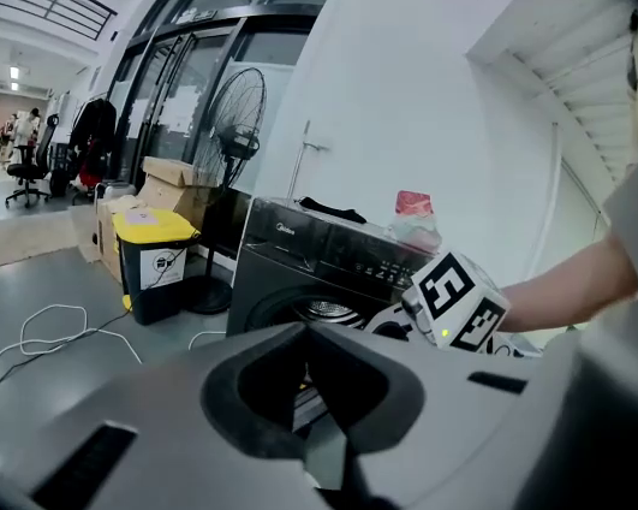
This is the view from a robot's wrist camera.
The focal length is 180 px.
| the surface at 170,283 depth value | 0.78 meters |
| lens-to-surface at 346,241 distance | 0.41 meters |
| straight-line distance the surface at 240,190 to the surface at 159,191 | 0.68 meters |
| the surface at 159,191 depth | 1.04 meters |
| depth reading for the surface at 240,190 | 1.46 meters |
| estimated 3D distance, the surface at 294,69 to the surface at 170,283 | 1.59 meters |
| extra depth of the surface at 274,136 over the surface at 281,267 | 0.59 meters |
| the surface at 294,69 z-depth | 0.88 meters |
